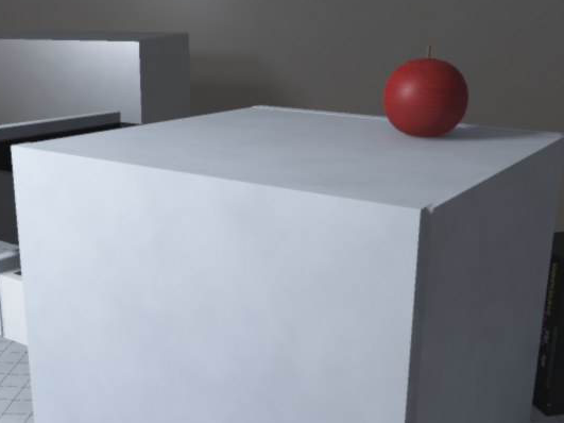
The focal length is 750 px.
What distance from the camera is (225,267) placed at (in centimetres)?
44.9

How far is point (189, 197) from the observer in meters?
0.453

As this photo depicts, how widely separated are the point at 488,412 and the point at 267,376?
7.72 inches

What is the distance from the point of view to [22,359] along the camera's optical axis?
0.812 metres

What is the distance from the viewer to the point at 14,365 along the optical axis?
0.799 meters

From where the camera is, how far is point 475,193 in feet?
1.436

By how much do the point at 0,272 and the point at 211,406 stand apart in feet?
0.793

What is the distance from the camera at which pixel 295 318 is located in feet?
1.409

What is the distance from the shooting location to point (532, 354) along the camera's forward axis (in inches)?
25.91

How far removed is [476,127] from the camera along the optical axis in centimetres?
66.4

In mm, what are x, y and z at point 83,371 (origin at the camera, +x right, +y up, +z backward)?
(-144, -116, -540)

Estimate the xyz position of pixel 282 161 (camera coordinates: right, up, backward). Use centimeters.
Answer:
(0.0, 3.3, -49.6)

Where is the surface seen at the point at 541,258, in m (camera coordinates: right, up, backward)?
(0.215, -0.039, -0.624)

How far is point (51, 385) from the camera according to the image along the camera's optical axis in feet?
1.850

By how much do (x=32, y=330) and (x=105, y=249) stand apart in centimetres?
11.3
